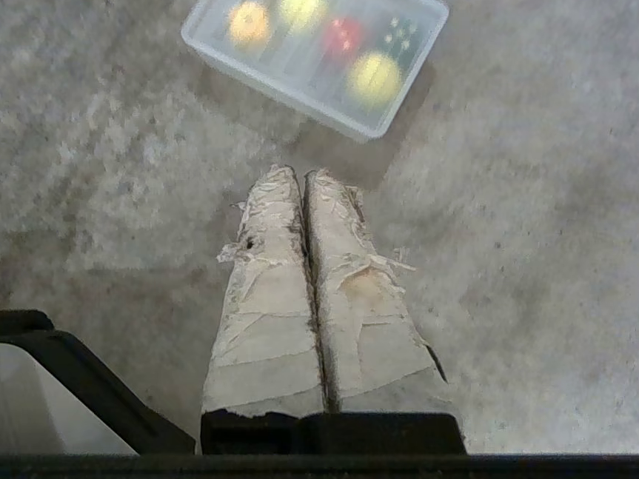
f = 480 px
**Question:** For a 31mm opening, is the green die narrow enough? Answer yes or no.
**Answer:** no

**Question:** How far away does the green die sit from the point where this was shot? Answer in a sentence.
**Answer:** I'd say 565mm.

